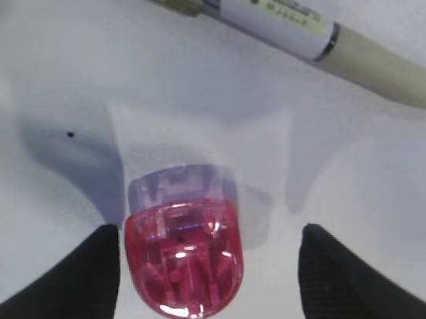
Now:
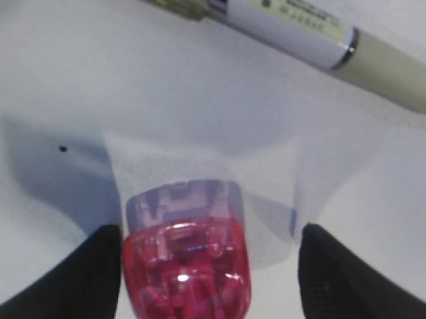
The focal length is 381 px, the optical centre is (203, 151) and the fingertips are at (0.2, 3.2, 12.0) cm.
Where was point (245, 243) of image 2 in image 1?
[238, 224]
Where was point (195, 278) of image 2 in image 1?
[191, 255]
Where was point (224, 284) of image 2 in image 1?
[218, 261]
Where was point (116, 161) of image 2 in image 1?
[118, 146]
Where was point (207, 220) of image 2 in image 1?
[203, 201]
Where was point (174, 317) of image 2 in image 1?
[172, 291]
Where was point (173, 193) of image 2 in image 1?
[172, 177]
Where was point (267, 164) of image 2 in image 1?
[257, 151]
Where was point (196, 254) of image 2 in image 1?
[193, 232]
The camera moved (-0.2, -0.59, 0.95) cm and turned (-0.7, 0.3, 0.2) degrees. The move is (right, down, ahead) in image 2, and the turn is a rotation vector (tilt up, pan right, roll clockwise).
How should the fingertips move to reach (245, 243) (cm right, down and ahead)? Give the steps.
In image 1: (238, 224)
Lens distortion: small
With the camera's turn undone = (238, 224) rotated by (0.7, -0.3, -0.2) degrees = (236, 219)
Shift in y = 219 − 243 = -24 px
Pixels from centre = 219 − 151 = 68 px
Depth = (focal length × move down − pixels from centre × move ahead) / shift = (381 × (-0.59) − 68 × 0.95) / (-24) = (-224.79 − 64.6) / (-24) = -289.39 / (-24) = 12.1 cm
Right of the camera = (x − centre x) × depth / focal length = (245 − 203) × 12.1 / 381 = 1.3 cm
Down from the camera = (y − centre y) × depth / focal length = (243 − 151) × 12.1 / 381 = 2.9 cm
From the fingertips = (right, down, depth) − fingertips = (1.3, 2.9, 12.1) − (0.2, 3.2, 12.0) = (1.1, -0.3, 0.1) cm
Between the fingers? yes
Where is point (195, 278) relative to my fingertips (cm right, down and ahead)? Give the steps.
In image 1: (191, 255)
Lens distortion: small
With the camera's turn undone = (191, 255) rotated by (0.7, -0.3, -0.2) degrees = (189, 250)
Shift in y = 250 − 278 = -28 px
Pixels from centre = 250 − 151 = 99 px
Depth = (focal length × move down − pixels from centre × move ahead) / shift = (381 × (-0.59) − 99 × 0.95) / (-28) = (-224.79 − 94.05) / (-28) = -318.84 / (-28) = 11.4 cm
Right of the camera = (x − centre x) × depth / focal length = (195 − 203) × 11.4 / 381 = -0.2 cm
Down from the camera = (y − centre y) × depth / focal length = (278 − 151) × 11.4 / 381 = 3.8 cm
From the fingertips = (right, down, depth) − fingertips = (-0.2, 3.8, 11.4) − (0.2, 3.2, 12.0) = (-0.4, 0.6, -0.6) cm
Between the fingers? yes
